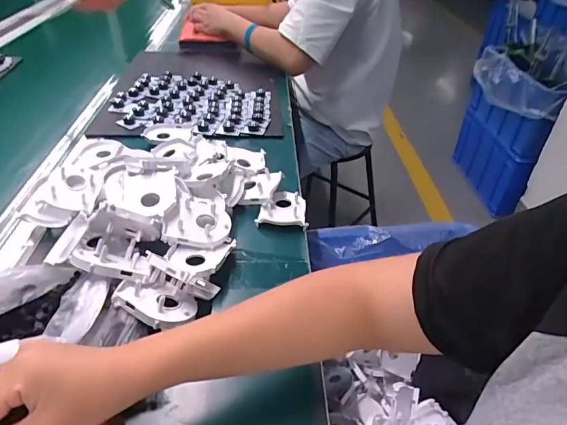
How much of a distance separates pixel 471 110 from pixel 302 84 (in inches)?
34.07

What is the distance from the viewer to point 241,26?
1.078 metres

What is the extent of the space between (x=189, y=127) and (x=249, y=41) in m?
0.371

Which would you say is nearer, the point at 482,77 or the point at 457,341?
the point at 457,341

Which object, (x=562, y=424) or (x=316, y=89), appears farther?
(x=316, y=89)

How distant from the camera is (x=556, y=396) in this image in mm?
227

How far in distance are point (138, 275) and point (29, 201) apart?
0.197m

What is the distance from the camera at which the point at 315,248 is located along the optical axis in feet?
2.655

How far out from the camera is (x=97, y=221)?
1.590ft

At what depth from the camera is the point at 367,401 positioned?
755mm

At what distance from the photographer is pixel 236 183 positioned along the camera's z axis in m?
0.601

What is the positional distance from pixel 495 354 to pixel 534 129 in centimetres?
131.5

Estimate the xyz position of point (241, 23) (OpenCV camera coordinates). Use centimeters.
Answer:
(-10.7, -48.4, 107.3)

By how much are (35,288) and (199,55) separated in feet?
2.706

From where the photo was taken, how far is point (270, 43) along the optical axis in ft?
3.237

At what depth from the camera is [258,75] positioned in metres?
1.114

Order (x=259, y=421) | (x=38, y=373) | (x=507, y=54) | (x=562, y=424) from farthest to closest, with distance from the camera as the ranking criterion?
(x=507, y=54)
(x=259, y=421)
(x=38, y=373)
(x=562, y=424)

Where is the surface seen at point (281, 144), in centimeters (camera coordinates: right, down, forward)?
(-0.3, -12.6, 77.7)

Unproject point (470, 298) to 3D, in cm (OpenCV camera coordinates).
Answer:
(12.4, 5.7, 27.9)

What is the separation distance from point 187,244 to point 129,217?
0.074 m

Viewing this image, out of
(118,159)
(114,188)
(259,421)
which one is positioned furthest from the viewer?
(118,159)

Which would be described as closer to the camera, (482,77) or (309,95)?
(309,95)

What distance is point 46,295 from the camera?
45.5 cm
